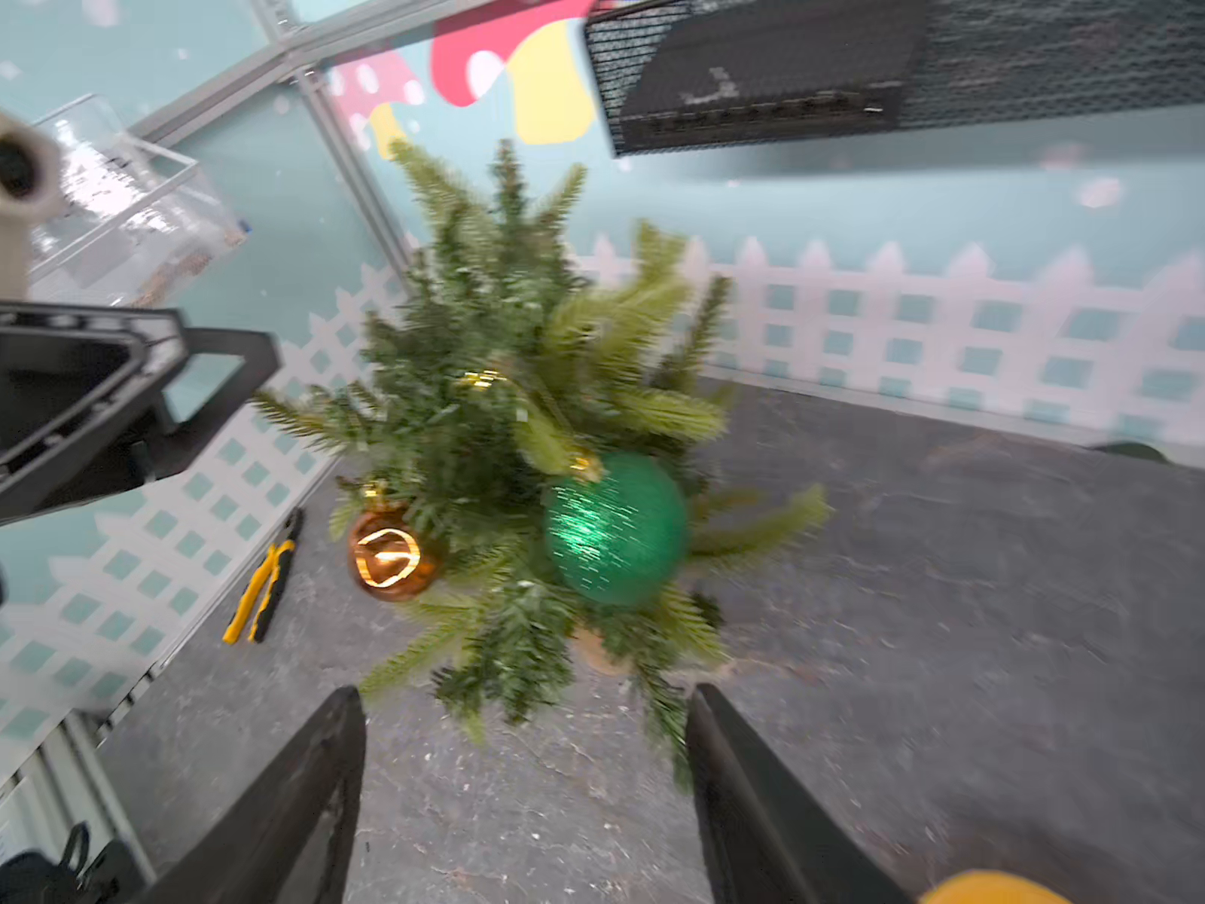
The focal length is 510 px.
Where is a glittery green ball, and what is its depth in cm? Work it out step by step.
Pixel: (616, 528)
Edges: (558, 568), (684, 495)
Size in pixels = √((684 − 558)² + (568 − 495)²) = 146 px
Physical size ≈ 5.7 cm
Distance = focal length × physical size ÷ size in pixels = 510 × 5.7 ÷ 146 = 19.9 cm
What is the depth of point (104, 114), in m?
0.50
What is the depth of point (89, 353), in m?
0.17
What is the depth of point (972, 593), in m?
0.41
